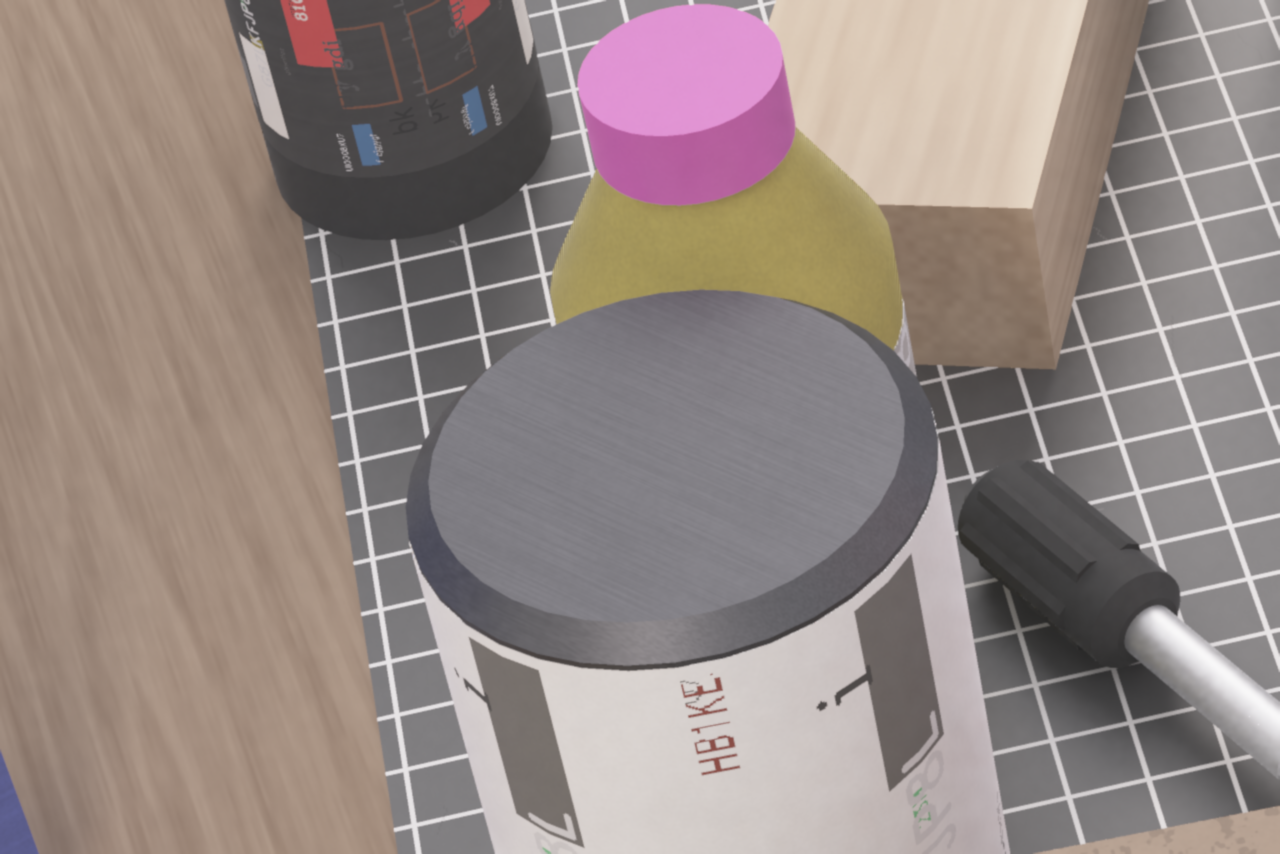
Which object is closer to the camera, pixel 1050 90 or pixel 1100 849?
pixel 1100 849

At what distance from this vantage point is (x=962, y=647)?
2.223ft

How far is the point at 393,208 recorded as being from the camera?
0.88 meters

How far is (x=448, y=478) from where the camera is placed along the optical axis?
66.7cm

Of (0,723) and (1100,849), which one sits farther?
(0,723)

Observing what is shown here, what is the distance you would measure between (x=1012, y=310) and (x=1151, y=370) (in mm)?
26

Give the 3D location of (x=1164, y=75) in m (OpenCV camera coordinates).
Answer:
(0.095, -0.064, 0.879)

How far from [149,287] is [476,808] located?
0.15 m

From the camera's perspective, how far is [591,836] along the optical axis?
66.8 cm

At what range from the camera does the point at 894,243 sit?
32.08 inches

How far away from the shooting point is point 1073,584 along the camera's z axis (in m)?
0.77

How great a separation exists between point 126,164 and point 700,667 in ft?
0.99

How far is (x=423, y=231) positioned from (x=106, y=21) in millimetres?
103

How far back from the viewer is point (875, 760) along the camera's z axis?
66.3cm

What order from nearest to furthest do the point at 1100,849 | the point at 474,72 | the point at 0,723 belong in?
1. the point at 1100,849
2. the point at 0,723
3. the point at 474,72

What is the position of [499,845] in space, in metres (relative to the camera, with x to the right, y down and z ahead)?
(-0.020, 0.060, 0.695)

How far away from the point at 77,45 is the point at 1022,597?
256 mm

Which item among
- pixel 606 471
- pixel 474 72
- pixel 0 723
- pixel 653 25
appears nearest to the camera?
pixel 606 471

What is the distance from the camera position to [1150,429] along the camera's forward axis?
2.663ft

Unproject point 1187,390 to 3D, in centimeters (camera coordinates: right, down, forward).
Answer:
(9.2, -0.6, 81.7)

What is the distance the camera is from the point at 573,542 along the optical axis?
2.143 ft

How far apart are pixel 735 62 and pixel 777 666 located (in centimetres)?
10.2
